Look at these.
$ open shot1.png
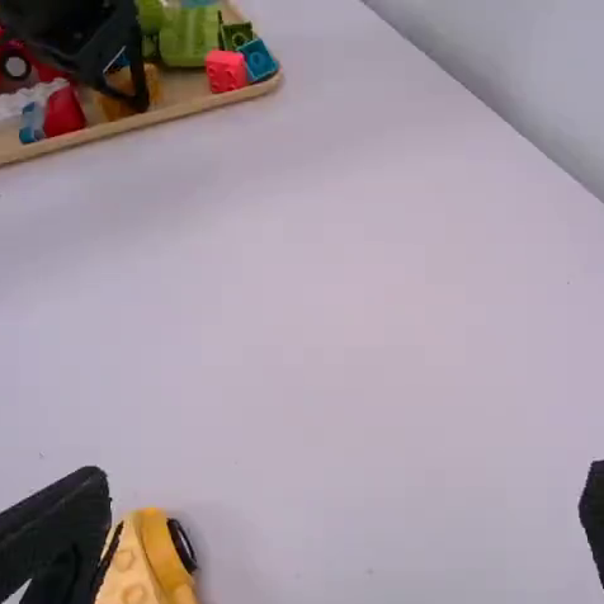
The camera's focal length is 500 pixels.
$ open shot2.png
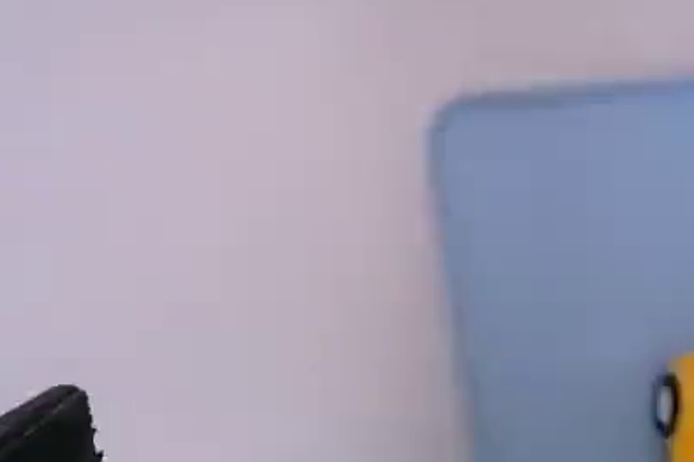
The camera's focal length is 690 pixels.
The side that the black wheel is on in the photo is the right.
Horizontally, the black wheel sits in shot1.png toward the left.
